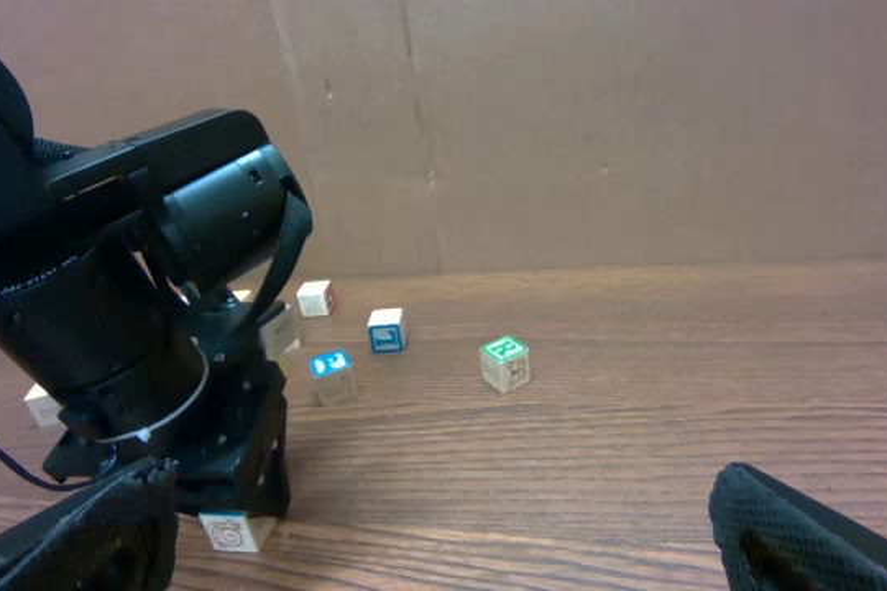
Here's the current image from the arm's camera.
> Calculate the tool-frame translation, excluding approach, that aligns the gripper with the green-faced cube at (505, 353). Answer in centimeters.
Move 3.4 centimeters right and 14.5 centimeters down.
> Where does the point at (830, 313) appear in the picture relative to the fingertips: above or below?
In the picture, the point at (830, 313) is above the fingertips.
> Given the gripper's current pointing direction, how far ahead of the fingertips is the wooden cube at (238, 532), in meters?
Around 0.145 meters forward.
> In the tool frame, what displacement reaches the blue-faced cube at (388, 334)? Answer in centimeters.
Move 6.7 centimeters left, 16.6 centimeters down and 35.8 centimeters forward.
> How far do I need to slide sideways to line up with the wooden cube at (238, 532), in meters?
Looks like 0.126 meters left.
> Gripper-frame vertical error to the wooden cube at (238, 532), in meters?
In the end effector's frame, the vertical correction needed to align with the wooden cube at (238, 532) is 0.178 meters down.
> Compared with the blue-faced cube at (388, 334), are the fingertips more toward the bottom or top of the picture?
The fingertips are nearer the bottom of the picture than the blue-faced cube at (388, 334).
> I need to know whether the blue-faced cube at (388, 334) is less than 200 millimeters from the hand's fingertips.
no
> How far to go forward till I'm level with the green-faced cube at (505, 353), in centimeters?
28.8 centimeters or so.
